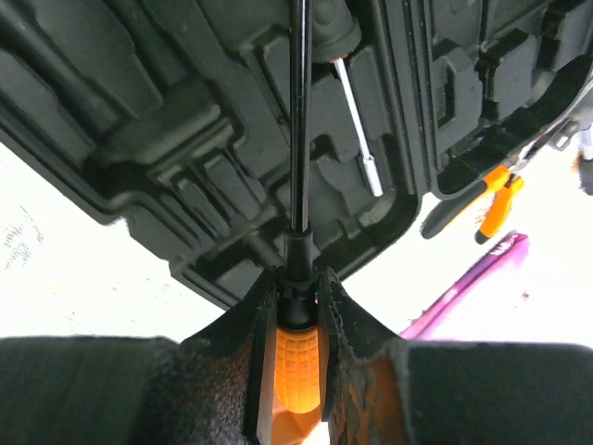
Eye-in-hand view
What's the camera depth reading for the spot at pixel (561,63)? around 9.3 in
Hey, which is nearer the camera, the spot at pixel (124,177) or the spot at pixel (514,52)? the spot at pixel (124,177)
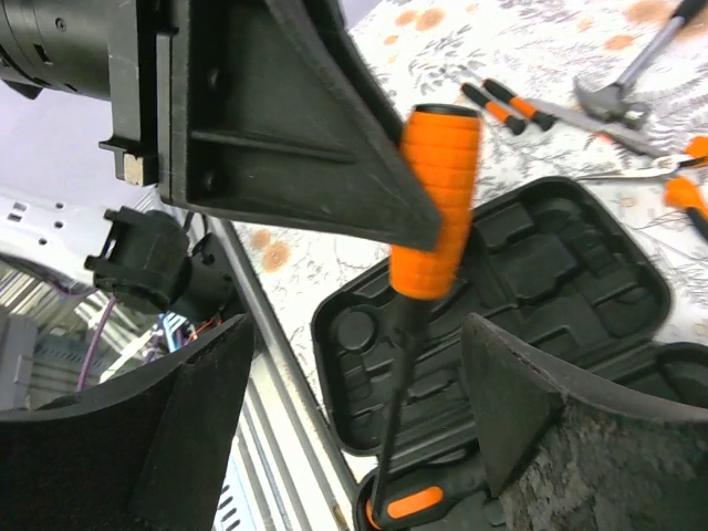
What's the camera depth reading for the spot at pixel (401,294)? around 6.1 in
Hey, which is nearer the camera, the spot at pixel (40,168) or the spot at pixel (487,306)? the spot at pixel (487,306)
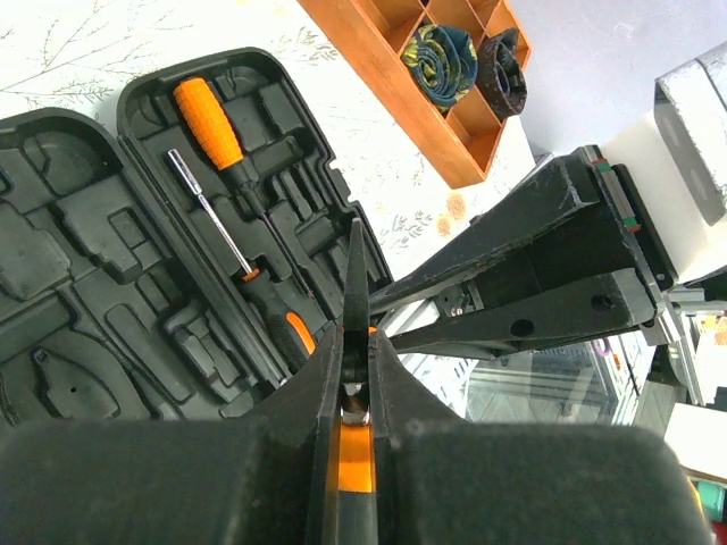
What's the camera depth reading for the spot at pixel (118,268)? around 10.6 in
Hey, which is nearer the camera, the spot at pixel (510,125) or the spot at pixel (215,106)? the spot at pixel (215,106)
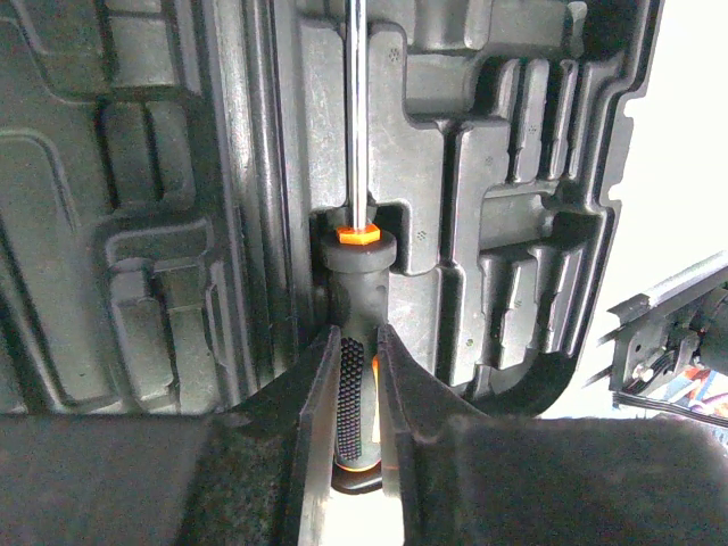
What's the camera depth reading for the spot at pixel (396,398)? around 3.4 in
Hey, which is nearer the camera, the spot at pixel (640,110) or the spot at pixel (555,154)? the spot at pixel (555,154)
